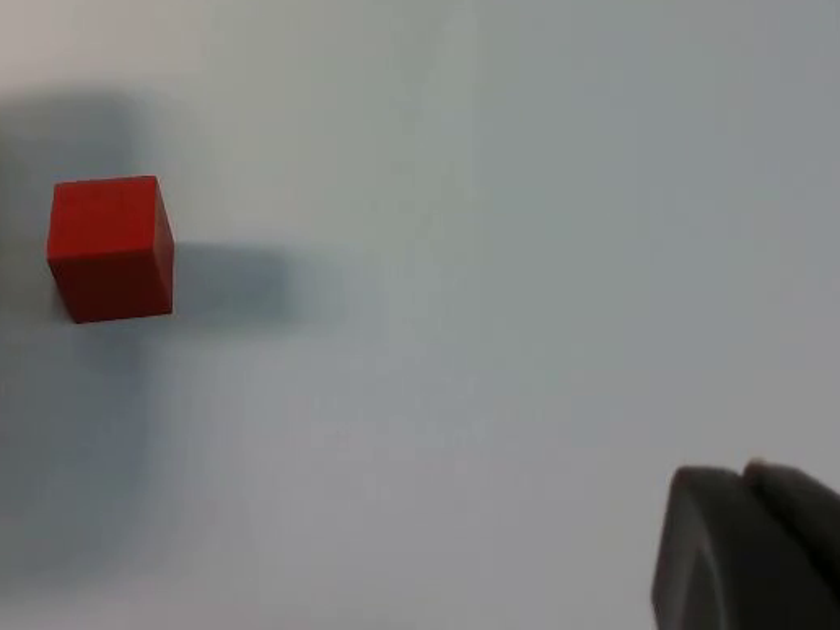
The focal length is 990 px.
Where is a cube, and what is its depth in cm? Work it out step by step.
Position in the image: (111, 248)
Endpoints: (104, 180), (116, 319)
Size in the image = √((116 − 104)² + (319 − 180)²) = 140 px
Real size ≈ 6.9 cm
Distance = focal length × real size ÷ size in the image = 990 × 6.9 ÷ 140 = 48.8 cm
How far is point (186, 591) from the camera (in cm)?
40.1
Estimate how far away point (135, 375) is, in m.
0.471
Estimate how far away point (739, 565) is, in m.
0.094
